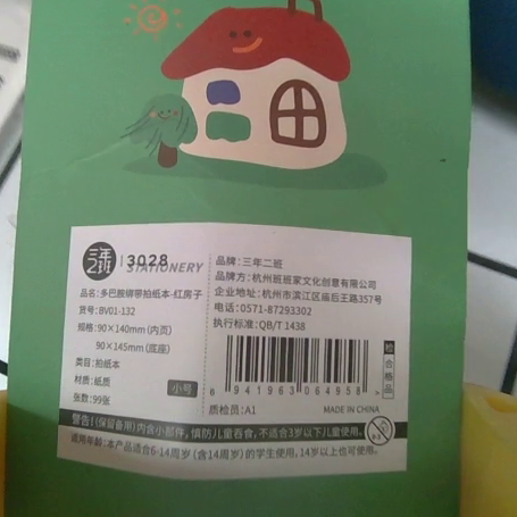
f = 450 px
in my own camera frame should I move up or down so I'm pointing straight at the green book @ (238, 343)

Up

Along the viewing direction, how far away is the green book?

About 7.2 centimetres

